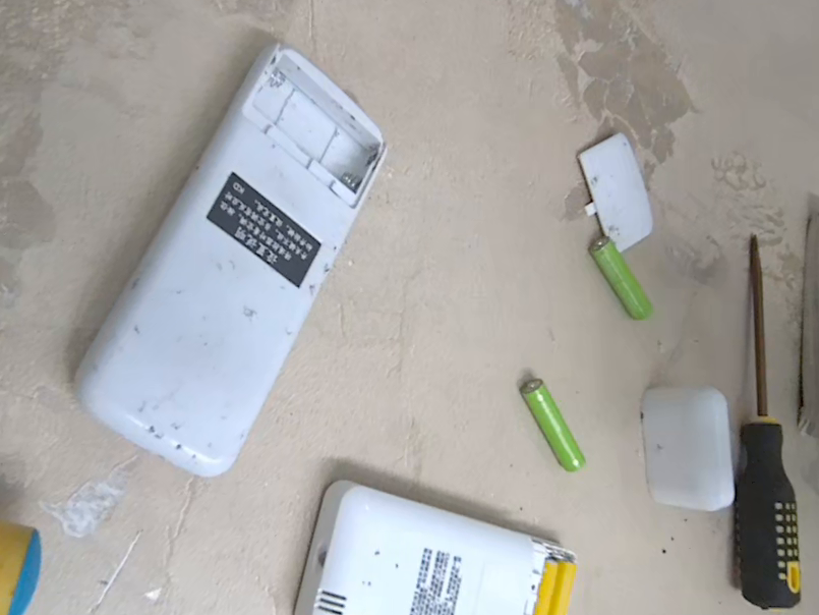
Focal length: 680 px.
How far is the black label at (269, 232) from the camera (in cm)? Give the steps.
True span ≈ 3.6 cm
Edge pixels: (219, 194), (311, 265)
Span in pixels = √((311 - 219)² + (265 - 194)²) = 116 px
Depth = focal length · true span / span in pixels = 680 · 3.6 / 116 = 21.1 cm
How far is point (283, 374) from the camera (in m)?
0.24
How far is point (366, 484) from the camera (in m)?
0.26
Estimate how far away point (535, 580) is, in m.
0.28
